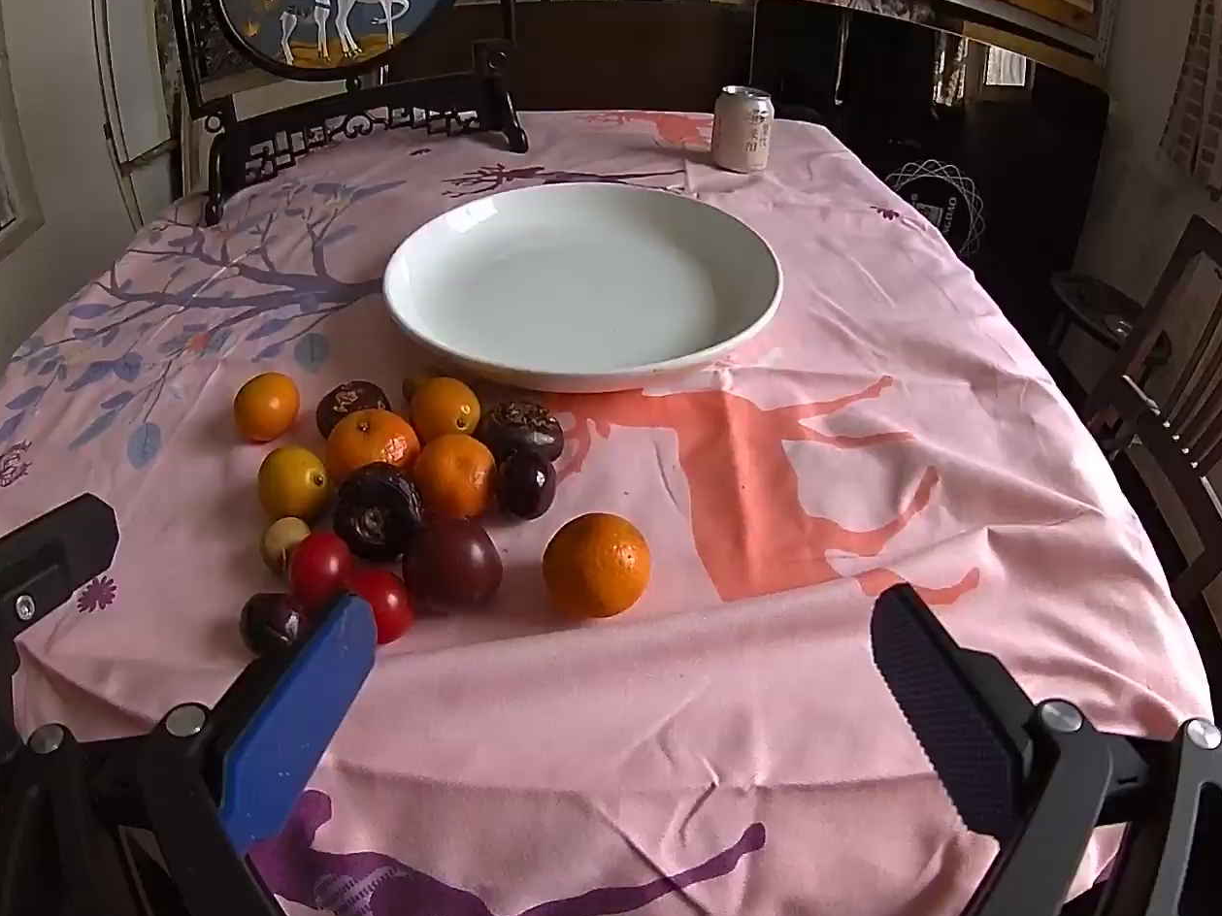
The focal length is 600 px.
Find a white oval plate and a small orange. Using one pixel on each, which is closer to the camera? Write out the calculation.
White oval plate: at (572, 285), depth ≈ 39.2 cm
Small orange: at (598, 557), depth ≈ 20.9 cm
Compare the depths: 20.9 < 39.2
Closer: small orange
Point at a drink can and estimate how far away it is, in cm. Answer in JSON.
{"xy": [743, 110], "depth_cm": 55.4}
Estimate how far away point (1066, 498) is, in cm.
24.8
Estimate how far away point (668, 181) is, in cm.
55.6
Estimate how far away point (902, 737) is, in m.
0.176
